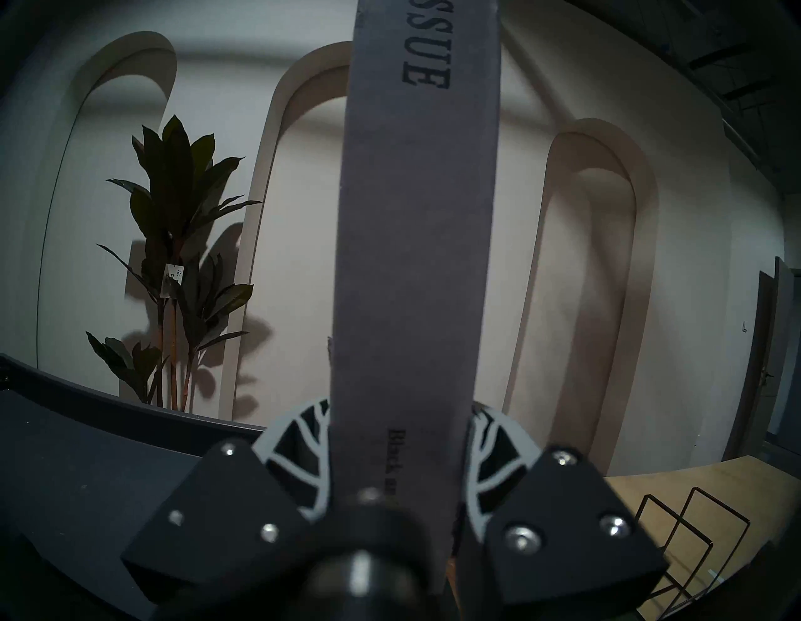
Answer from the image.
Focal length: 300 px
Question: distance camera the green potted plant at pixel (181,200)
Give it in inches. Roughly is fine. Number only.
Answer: 38

